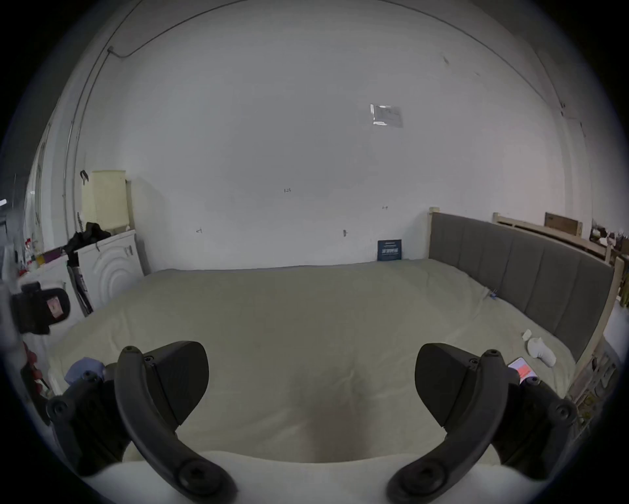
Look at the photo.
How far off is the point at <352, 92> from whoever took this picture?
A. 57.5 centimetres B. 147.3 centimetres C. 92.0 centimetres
C. 92.0 centimetres
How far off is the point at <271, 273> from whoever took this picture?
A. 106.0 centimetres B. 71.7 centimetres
A. 106.0 centimetres
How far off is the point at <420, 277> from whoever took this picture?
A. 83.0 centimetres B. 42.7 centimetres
A. 83.0 centimetres
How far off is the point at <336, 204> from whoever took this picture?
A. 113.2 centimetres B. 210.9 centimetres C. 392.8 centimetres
A. 113.2 centimetres
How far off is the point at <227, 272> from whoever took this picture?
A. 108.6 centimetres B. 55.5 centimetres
A. 108.6 centimetres
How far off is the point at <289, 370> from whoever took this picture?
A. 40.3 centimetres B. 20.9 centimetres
A. 40.3 centimetres
